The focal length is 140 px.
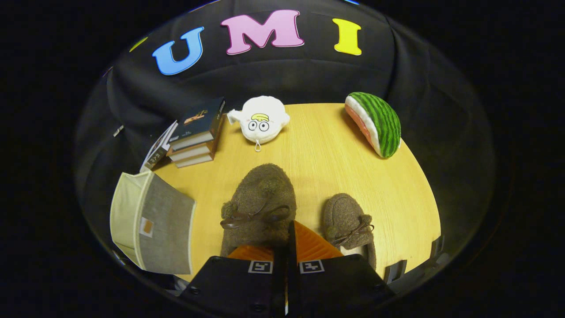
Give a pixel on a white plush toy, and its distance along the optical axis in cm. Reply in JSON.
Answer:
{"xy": [261, 118], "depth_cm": 39.5}

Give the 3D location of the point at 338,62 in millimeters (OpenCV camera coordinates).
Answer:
(260, -584, 504)

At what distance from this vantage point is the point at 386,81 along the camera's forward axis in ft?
1.93

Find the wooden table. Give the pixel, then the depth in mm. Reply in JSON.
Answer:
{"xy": [318, 154], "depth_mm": 405}

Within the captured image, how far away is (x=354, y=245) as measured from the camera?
0.18m

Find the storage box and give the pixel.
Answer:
(152,222)

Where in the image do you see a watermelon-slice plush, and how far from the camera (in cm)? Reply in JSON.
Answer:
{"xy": [375, 124], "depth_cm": 34.1}

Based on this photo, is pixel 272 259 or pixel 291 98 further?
pixel 291 98

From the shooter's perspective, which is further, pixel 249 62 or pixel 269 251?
pixel 249 62

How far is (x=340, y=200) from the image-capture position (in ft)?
0.83

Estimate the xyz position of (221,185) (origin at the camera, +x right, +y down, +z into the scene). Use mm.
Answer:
(-176, 66, 365)

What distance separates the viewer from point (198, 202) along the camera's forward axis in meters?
0.34

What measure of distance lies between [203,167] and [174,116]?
21.85 inches

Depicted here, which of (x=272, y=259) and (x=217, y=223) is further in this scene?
(x=217, y=223)

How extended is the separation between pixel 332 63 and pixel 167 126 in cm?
103.0

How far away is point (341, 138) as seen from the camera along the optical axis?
0.44 metres

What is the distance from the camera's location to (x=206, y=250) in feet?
0.81

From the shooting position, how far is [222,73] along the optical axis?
50.0 cm

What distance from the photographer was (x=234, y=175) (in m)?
0.38

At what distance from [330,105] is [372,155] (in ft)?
1.16

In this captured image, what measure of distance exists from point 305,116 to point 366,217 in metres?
0.47

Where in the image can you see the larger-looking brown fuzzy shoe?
(260,198)
